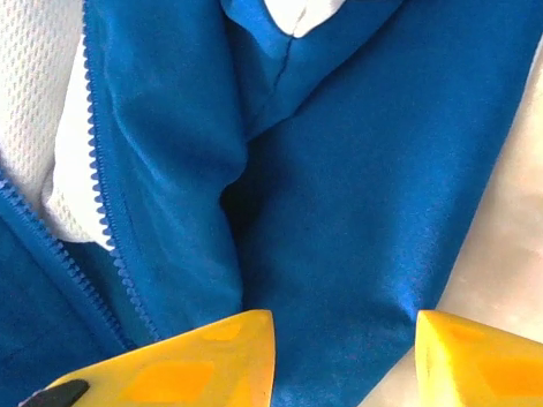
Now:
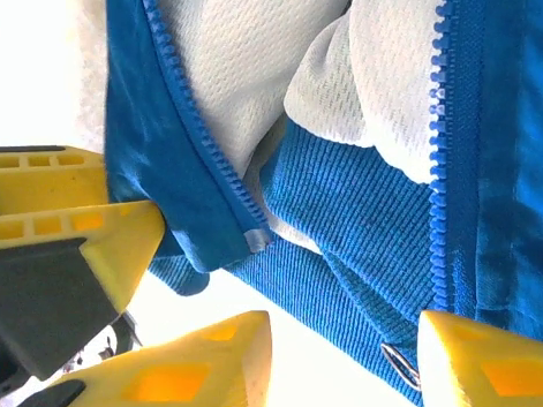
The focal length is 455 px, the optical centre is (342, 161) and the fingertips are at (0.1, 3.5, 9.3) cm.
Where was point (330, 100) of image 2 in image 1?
[61, 217]
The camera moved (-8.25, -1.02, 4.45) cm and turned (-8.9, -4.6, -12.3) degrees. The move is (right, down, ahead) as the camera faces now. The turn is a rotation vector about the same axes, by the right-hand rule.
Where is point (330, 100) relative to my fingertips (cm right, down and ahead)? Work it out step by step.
Same point in image 1: (61, 217)
Lens distortion: small
Corrected for the turn = (61, 217) rotated by (8.9, 4.6, 12.3) degrees = (110, 91)
Shift in x = 110 - 330 = -220 px
Pixels from centre = 110 - 342 = -232 px
Depth = (focal length × move right - pixels from centre × move ahead) / shift = (455 × (-8.25) - (-232) × 4.45) / (-220) = (-3753.75 - (-1032.4)) / (-220) = -2721.35 / (-220) = 12.4 cm
Right of the camera = (x - centre x) × depth / focal length = (330 - 342) × 12.4 / 455 = -0.3 cm
Down from the camera = (y - centre y) × depth / focal length = (100 - 161) × 12.4 / 455 = -1.7 cm
From the fingertips = (right, down, depth) - fingertips = (-0.3, -1.7, 12.4) - (0.1, 3.5, 9.3) = (-0.4, -5.2, 3.1) cm
Would closing now pinch that exact spot? no
